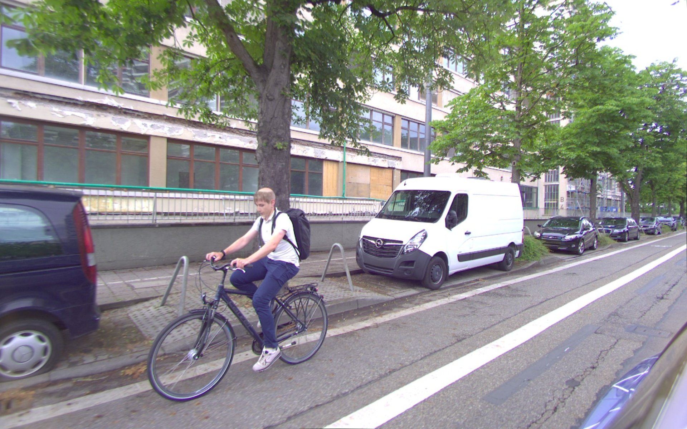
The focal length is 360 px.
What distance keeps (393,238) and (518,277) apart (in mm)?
3681

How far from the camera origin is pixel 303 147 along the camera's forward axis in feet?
72.5

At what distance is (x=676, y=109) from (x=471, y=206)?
24.4m

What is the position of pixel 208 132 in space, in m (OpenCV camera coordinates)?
(-6.72, -3.84, 18.28)

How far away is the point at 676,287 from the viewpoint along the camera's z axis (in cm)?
723

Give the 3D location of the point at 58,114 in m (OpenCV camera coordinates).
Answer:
(-11.29, -3.73, 14.32)

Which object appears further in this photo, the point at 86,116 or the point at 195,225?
the point at 86,116

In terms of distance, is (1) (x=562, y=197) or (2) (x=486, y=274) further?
(1) (x=562, y=197)

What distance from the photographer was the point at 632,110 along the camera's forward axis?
1729 centimetres

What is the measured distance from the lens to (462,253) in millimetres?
8110

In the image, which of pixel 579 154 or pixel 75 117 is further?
pixel 579 154

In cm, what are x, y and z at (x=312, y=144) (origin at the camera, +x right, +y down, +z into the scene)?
(-170, -405, 2271)

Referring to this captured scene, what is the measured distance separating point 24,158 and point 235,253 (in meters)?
21.4

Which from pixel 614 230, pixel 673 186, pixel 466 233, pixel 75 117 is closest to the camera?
pixel 466 233

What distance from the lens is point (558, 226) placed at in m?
16.4

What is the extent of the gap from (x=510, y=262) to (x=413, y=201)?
322 centimetres

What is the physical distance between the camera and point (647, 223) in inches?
1108

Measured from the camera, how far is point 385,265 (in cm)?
749

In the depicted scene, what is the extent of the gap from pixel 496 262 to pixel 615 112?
12964 mm

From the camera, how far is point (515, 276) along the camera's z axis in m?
9.00

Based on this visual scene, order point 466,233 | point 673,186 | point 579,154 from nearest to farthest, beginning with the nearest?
point 466,233, point 579,154, point 673,186

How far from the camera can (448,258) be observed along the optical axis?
7.72 meters

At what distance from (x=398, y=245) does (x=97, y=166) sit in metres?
20.1
